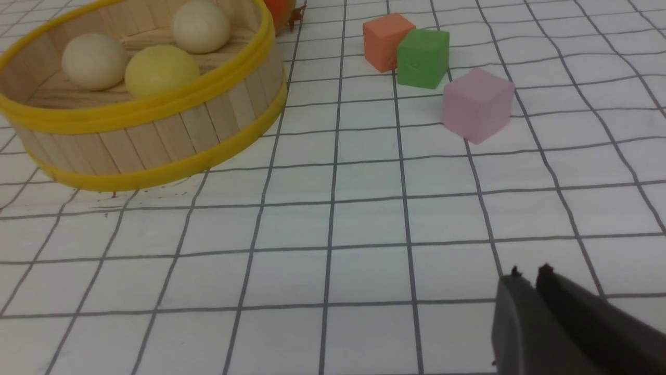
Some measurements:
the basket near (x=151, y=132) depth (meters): 0.316
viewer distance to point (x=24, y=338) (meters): 0.274
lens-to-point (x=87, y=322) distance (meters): 0.275
